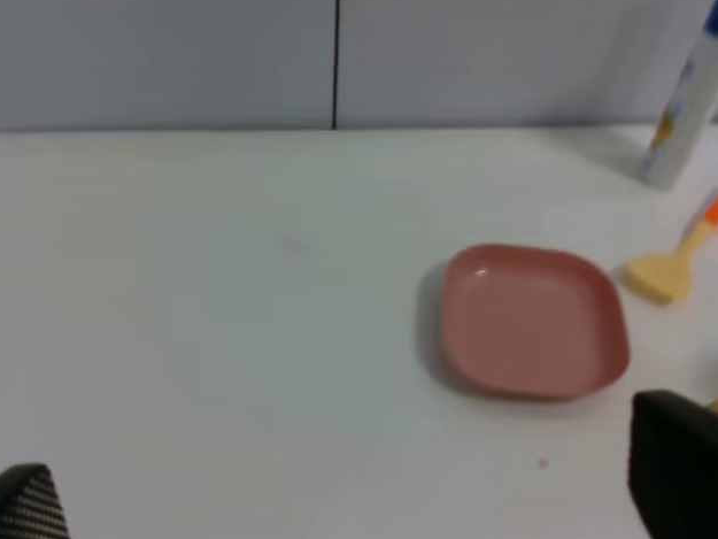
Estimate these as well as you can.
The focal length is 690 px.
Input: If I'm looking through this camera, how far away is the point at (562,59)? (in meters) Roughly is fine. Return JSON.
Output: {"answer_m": 0.71}
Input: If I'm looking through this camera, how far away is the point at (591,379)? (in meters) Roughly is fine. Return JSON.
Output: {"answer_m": 0.50}
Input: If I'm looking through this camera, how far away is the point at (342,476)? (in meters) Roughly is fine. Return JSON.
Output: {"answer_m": 0.44}
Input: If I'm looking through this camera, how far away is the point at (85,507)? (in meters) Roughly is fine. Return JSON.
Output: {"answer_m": 0.41}
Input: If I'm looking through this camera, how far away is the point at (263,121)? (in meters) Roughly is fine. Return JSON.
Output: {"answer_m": 0.71}
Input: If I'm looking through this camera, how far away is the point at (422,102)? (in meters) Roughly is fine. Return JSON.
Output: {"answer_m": 0.72}
